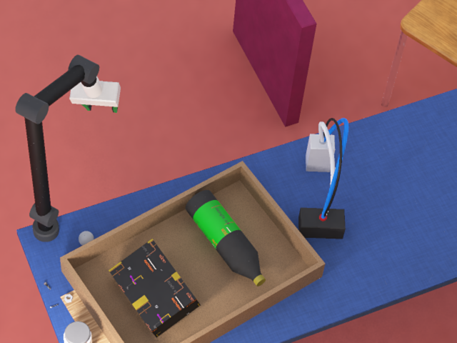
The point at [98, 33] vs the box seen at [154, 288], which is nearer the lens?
the box seen at [154, 288]
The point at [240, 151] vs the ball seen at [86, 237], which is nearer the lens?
the ball seen at [86, 237]
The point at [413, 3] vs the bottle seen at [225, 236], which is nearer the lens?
the bottle seen at [225, 236]
